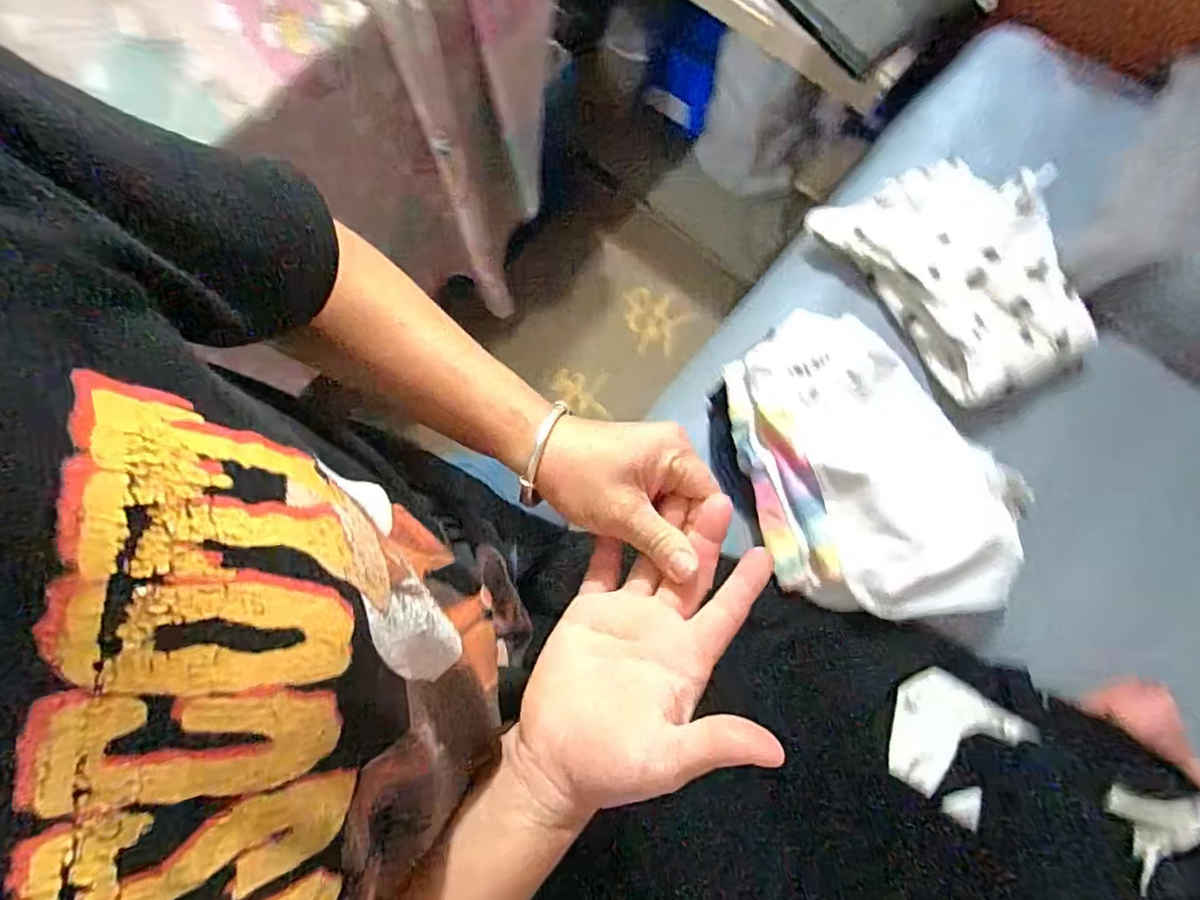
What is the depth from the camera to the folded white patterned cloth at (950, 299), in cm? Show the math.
Edges: (846, 257), (1056, 170)
True size parallel to the image plane ≈ 27.4 cm
Size in pixels = √((1056 - 846)² + (257 - 170)²) = 227 px
Focal length ≈ 590 px
Distance = focal length · true size / size in pixels = 590 · 27.4 / 227 = 71.2 cm
